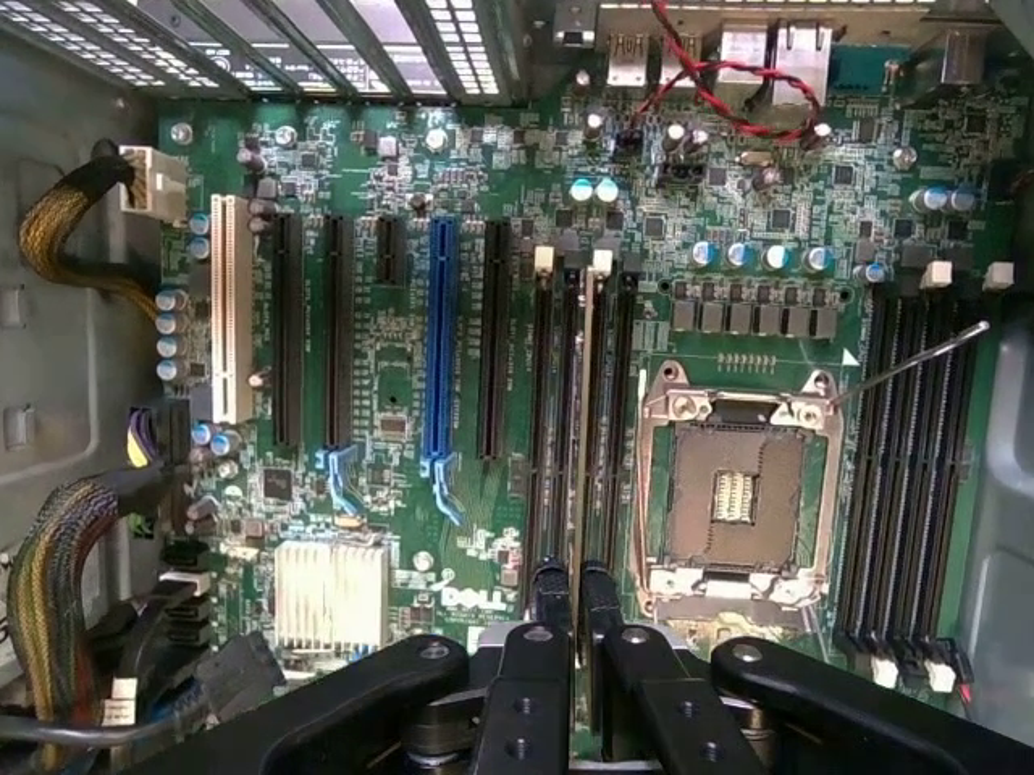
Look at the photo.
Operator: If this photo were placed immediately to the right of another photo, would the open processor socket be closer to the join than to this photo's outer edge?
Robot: no
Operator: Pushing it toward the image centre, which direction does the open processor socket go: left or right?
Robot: left
